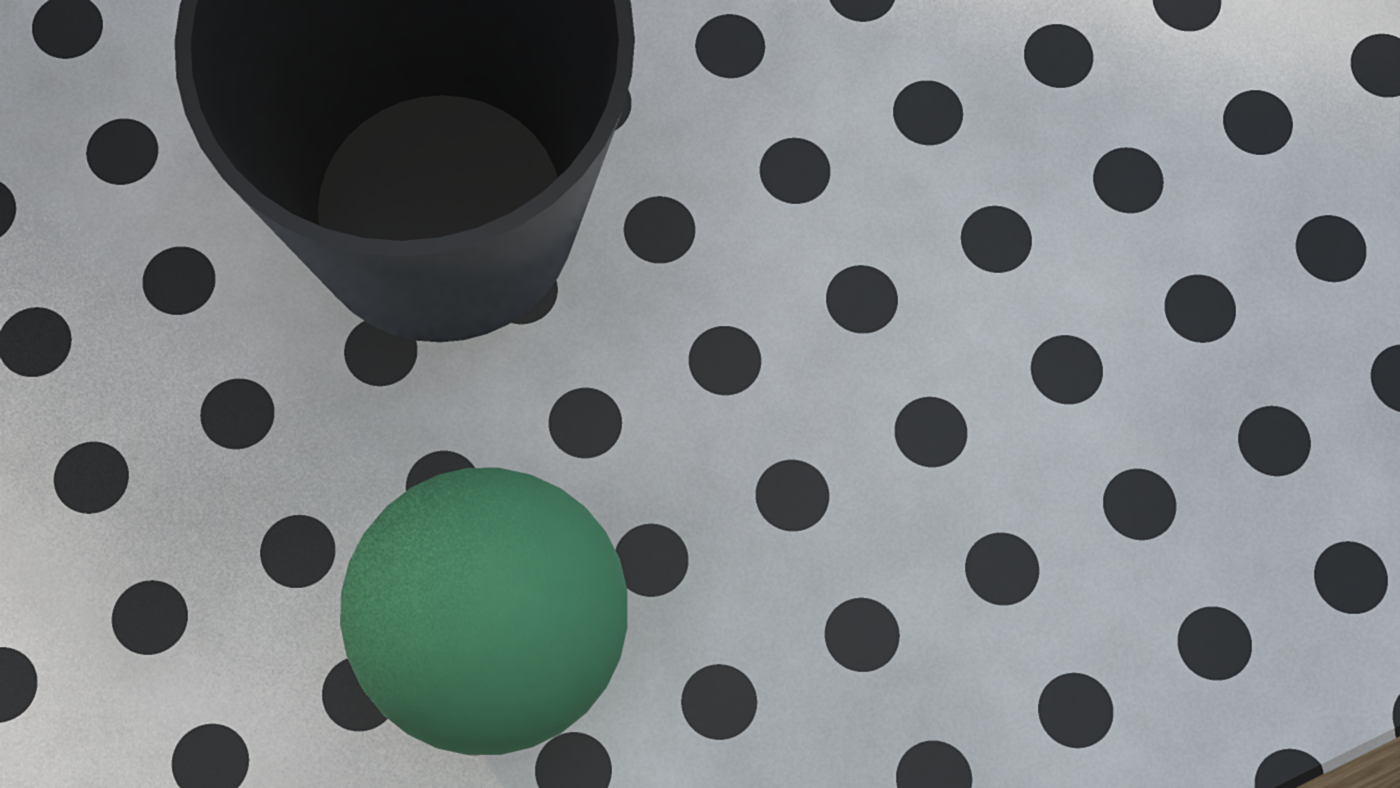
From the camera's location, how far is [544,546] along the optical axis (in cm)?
45.2

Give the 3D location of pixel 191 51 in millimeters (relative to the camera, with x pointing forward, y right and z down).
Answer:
(440, -94, -63)

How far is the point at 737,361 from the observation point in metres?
0.519

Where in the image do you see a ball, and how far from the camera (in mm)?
(484,611), 445 mm

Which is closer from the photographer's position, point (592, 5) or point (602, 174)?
point (592, 5)

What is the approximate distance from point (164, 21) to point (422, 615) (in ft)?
0.558

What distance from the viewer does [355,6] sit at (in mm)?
493

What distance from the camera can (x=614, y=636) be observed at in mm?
463

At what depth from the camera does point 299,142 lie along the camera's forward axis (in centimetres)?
50.6

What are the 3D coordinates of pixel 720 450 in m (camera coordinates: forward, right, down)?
(0.514, 0.004, 0.012)

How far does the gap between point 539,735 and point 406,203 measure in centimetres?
12.8

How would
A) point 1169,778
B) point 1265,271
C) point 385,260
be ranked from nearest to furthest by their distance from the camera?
point 385,260 < point 1169,778 < point 1265,271

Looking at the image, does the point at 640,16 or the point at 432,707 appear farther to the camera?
the point at 640,16

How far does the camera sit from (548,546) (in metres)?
0.453

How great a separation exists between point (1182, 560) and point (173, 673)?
21.4 centimetres

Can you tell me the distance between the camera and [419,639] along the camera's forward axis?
447 millimetres

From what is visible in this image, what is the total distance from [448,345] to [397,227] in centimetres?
2.8

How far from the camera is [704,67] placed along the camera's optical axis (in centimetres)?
53.9
